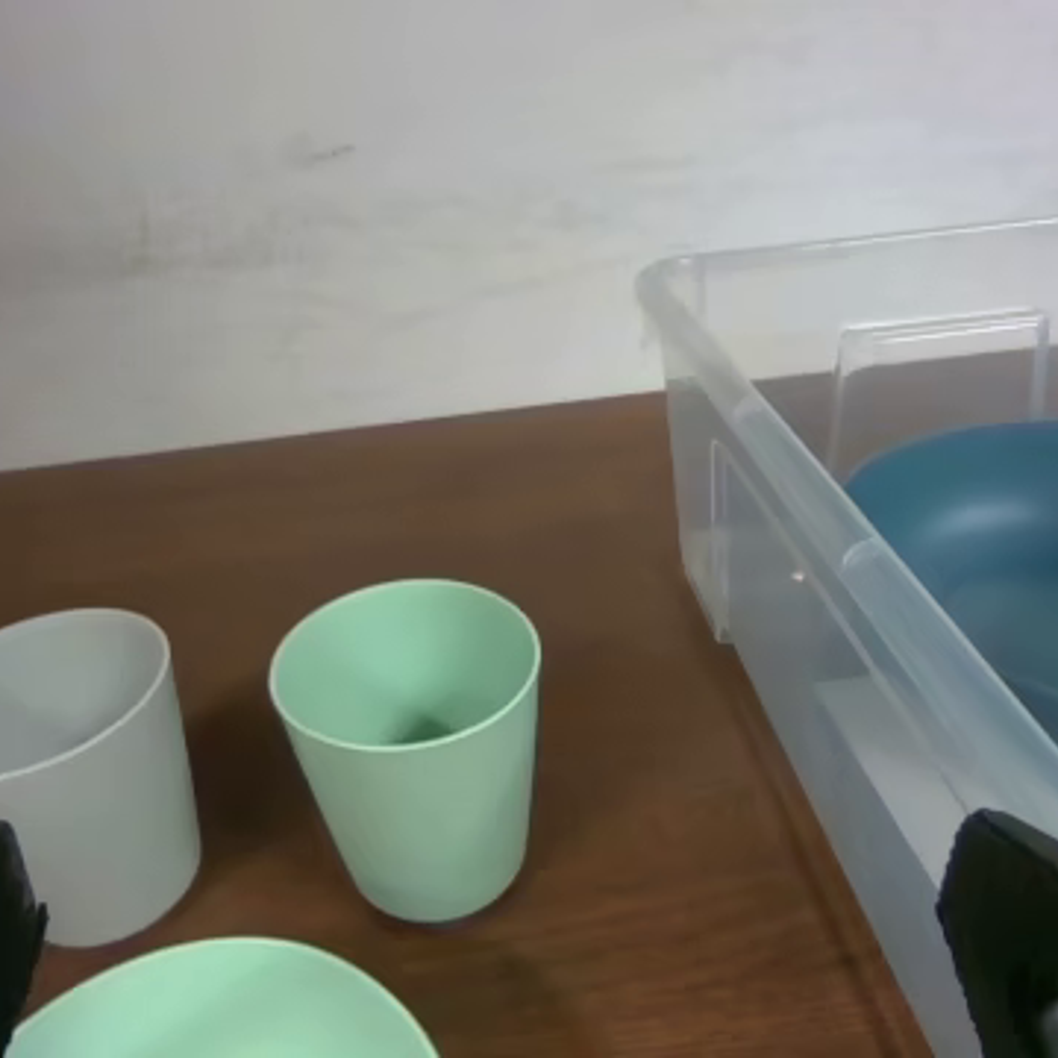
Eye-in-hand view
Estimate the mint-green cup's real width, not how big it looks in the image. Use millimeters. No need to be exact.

65 mm

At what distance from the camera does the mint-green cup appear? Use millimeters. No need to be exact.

315 mm

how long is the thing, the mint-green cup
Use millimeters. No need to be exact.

101 mm

